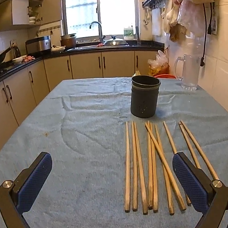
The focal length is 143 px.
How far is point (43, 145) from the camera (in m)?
0.304
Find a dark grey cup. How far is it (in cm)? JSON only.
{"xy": [145, 99], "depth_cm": 36.5}
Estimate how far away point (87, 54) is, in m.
1.491
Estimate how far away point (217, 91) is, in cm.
59.9
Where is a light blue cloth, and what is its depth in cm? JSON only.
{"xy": [79, 133], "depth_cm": 34.1}
